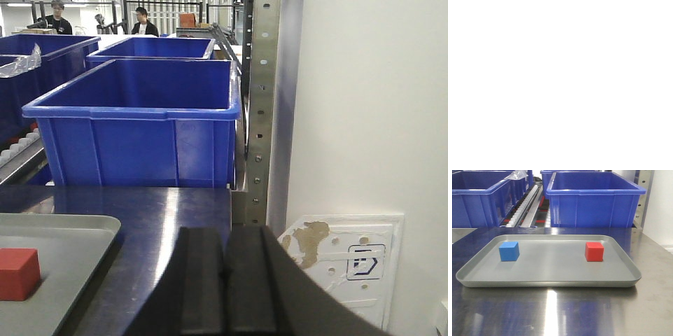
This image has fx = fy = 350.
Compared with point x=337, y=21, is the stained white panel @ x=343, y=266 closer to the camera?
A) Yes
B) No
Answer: B
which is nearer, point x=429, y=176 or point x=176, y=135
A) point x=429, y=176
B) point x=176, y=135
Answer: B
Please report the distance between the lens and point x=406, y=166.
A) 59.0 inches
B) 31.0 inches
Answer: B
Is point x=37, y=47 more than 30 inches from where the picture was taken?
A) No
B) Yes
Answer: B
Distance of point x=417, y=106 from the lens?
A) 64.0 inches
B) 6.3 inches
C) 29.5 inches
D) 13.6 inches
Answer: C
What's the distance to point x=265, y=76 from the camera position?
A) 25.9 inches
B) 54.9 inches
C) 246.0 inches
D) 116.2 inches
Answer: A
